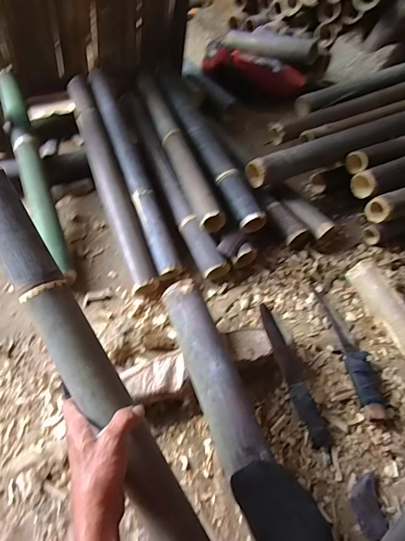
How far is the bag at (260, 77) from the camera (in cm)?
128.9
